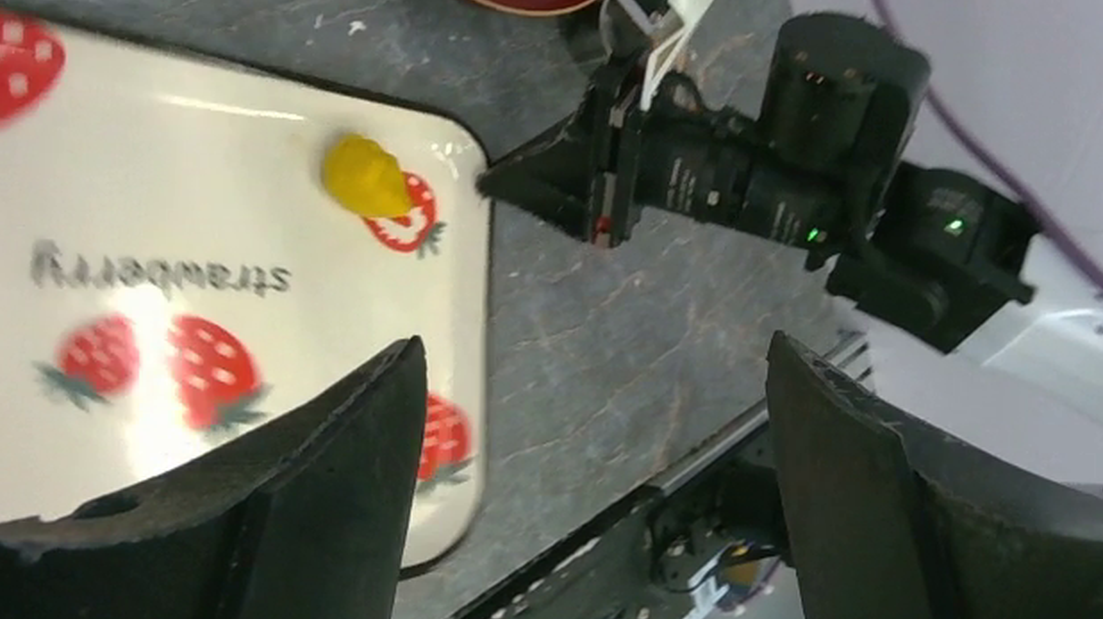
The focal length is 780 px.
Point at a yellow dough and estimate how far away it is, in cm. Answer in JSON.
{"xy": [361, 172], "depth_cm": 40.8}
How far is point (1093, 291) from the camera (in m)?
0.365
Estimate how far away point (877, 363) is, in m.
0.895
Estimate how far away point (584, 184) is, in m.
0.434
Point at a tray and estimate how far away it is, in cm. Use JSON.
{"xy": [120, 284], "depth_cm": 33.9}
